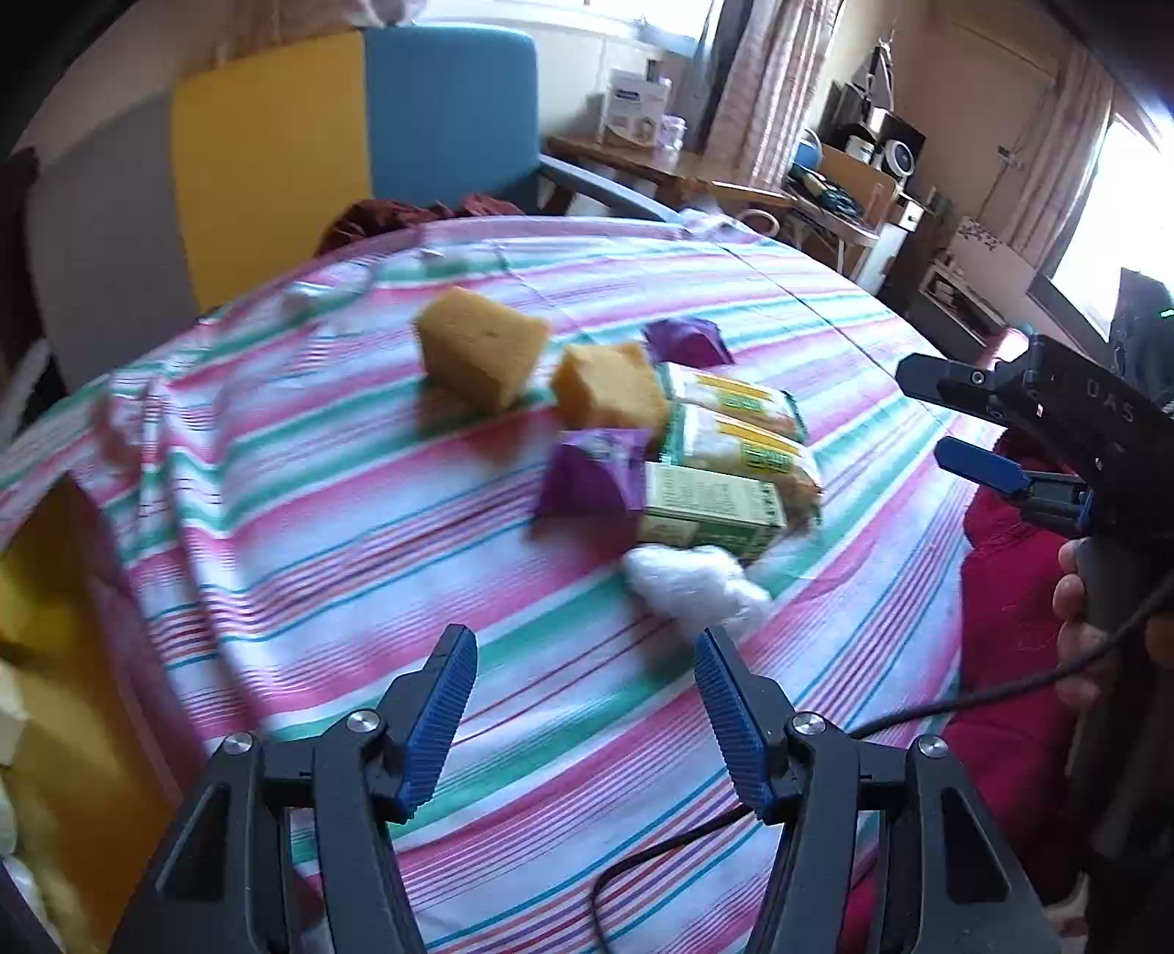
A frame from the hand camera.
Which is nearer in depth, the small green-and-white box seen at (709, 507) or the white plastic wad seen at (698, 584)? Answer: Should be the white plastic wad.
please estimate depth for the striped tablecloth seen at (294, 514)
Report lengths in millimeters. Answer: Roughly 202 mm.
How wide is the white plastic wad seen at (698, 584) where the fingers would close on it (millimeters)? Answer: 40 mm or so.
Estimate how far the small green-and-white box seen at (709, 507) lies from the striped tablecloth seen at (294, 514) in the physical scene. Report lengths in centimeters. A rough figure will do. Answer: Straight line: 21 cm.
